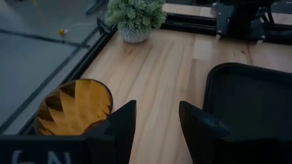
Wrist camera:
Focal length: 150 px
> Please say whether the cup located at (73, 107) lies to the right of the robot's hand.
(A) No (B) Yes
(A)
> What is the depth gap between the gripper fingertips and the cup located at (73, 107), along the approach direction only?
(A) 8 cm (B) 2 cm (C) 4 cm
(A)
